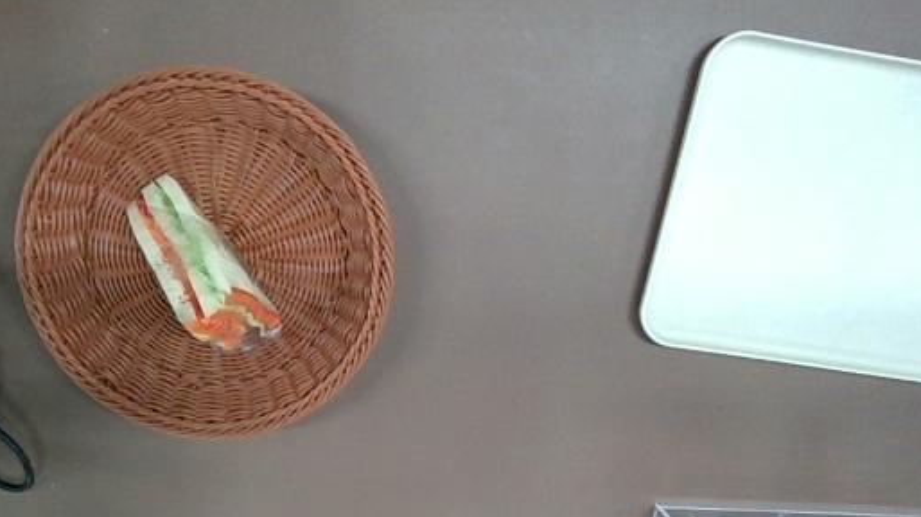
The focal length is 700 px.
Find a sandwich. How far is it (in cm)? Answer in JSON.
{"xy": [203, 262], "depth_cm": 50.0}
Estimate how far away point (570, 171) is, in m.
0.587
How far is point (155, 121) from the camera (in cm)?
55.4
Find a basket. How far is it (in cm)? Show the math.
Position in the image: (315, 151)
Endpoints: (17, 253), (394, 253)
Apparent span = 394 - 17 = 377 px
Physical span ≈ 29.6 cm
Depth = focal length × physical span / apparent span = 700 × 29.6 / 377 = 55.0 cm
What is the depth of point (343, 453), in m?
0.649
